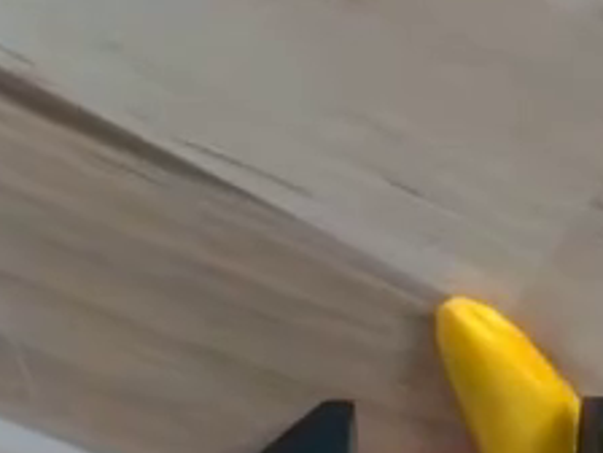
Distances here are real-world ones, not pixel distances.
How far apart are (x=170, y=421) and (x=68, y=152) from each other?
0.130ft

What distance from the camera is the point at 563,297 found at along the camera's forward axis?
11.1cm

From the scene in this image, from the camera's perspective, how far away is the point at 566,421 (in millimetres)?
108

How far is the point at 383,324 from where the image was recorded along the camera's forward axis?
4.48 inches

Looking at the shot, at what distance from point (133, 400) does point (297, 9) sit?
0.185 feet

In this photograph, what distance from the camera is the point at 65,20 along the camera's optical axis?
99 mm

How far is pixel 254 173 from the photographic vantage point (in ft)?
0.35

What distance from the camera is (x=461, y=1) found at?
9.7 cm

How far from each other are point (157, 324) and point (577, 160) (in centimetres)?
5.7

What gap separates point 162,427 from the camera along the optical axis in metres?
0.12

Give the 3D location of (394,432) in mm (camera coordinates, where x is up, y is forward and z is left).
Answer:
(-29, 120, -13)

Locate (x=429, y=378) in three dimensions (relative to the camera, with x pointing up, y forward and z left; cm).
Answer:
(-2.0, 11.6, -1.7)

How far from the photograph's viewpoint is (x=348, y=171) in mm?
106

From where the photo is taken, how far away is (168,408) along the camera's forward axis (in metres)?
0.12

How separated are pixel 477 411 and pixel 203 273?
39mm

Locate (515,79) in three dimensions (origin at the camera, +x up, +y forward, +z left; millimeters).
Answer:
(17, 101, -25)

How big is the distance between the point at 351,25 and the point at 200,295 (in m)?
0.04

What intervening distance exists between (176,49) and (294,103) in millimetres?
14
